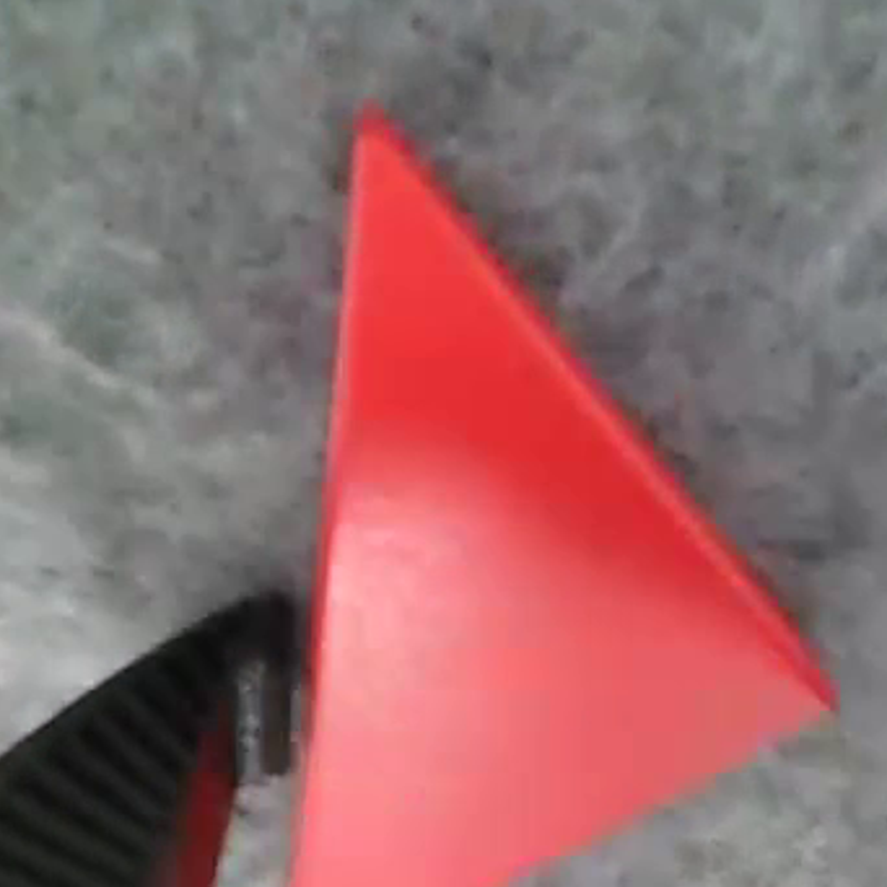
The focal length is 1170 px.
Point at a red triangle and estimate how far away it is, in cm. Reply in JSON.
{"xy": [545, 647], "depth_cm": 10.8}
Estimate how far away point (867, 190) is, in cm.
9.5
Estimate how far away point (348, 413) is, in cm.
9.9
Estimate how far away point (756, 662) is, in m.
0.108
